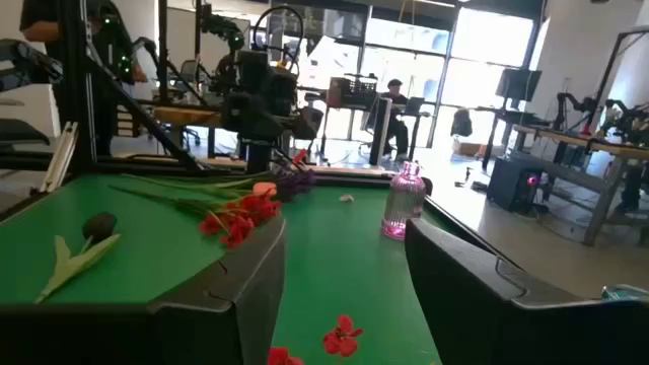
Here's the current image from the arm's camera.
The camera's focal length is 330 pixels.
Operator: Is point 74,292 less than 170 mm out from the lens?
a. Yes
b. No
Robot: b
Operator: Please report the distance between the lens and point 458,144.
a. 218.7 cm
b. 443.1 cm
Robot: b
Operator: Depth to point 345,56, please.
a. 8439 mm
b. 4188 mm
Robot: b
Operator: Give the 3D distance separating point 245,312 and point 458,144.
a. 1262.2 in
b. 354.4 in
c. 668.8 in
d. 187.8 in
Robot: d
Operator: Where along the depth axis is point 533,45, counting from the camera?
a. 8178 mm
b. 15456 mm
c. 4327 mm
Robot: c
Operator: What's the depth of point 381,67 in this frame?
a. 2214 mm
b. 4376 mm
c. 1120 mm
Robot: b
